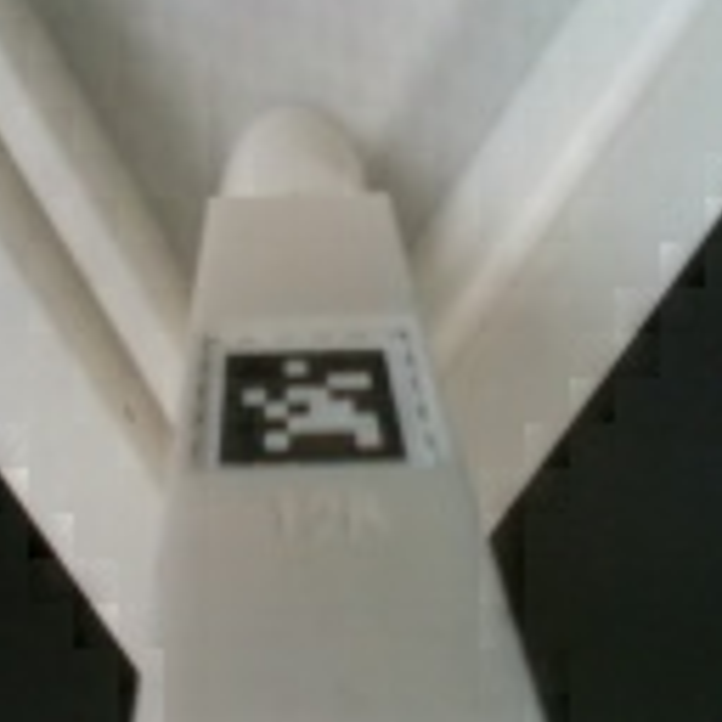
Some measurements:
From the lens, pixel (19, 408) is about 16.3cm away.
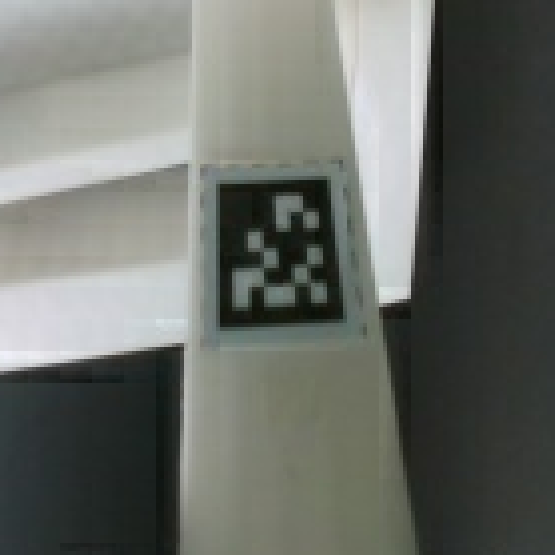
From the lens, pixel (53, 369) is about 24.9cm away.
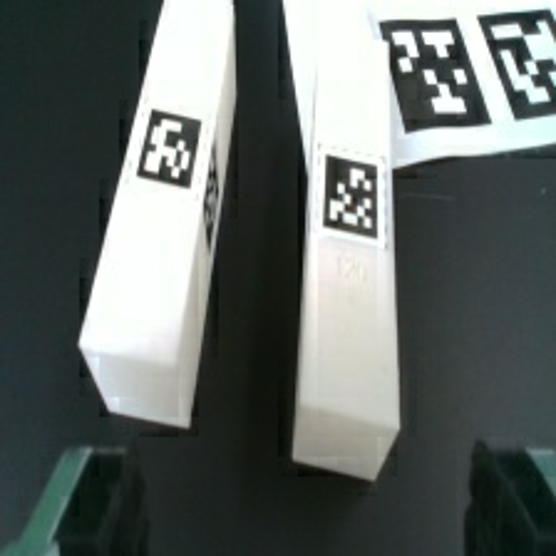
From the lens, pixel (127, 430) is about 14.5cm away.
